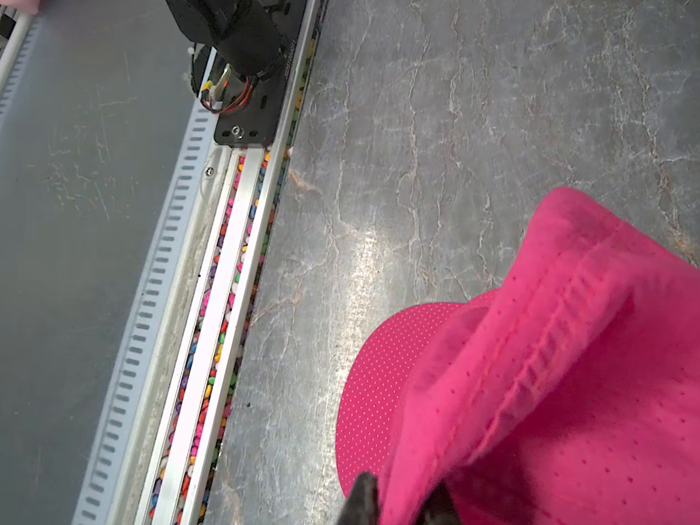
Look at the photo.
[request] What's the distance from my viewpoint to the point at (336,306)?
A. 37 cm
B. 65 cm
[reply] A. 37 cm
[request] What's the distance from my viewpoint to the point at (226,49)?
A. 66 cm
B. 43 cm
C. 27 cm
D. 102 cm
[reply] B. 43 cm
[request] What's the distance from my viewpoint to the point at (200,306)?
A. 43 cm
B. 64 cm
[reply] A. 43 cm
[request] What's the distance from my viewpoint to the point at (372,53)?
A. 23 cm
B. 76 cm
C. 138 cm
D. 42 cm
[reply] D. 42 cm
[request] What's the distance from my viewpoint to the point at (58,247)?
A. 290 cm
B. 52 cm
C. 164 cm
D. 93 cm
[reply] B. 52 cm
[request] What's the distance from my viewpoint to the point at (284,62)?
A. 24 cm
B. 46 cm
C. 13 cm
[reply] B. 46 cm
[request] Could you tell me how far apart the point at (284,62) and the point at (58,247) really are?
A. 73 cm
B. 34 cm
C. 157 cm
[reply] B. 34 cm
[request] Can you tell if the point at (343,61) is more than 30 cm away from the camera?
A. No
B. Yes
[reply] B. Yes
